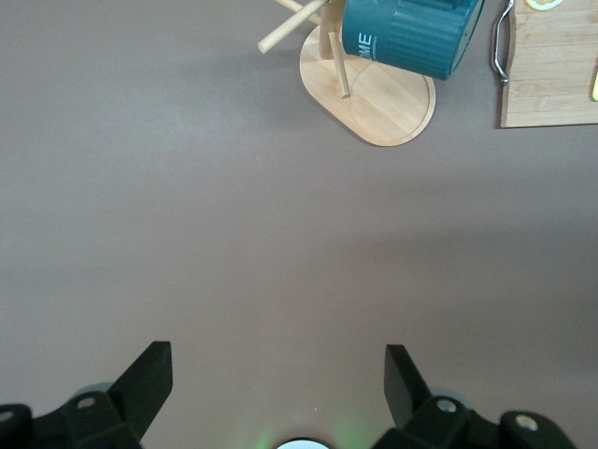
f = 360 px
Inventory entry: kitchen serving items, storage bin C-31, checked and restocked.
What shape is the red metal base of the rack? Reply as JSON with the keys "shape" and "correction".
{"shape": "elongated with rounded ends", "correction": "The base is pale wood, not red metal."}
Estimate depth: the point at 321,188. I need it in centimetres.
~58.4 centimeters
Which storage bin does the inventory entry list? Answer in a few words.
Bin C-31
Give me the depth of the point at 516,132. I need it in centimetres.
~55.8 centimeters
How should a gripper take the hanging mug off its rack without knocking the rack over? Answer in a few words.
Grip it gently and slide it off the peg slowly.
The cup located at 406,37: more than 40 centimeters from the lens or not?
nope
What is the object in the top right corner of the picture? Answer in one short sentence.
It is a wooden board with a metal handle on its side.
